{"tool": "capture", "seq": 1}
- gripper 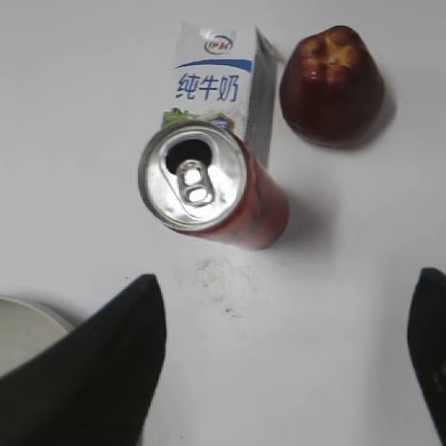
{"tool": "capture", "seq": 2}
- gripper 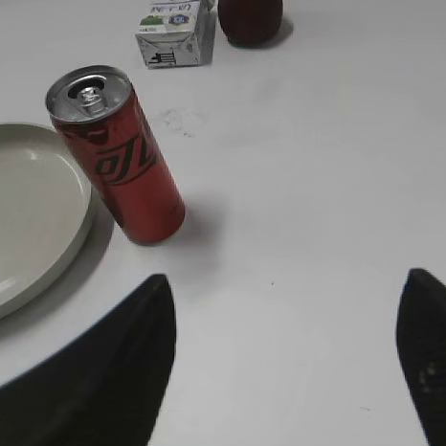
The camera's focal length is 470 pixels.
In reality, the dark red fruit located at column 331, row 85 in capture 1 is 6.9 cm wide.
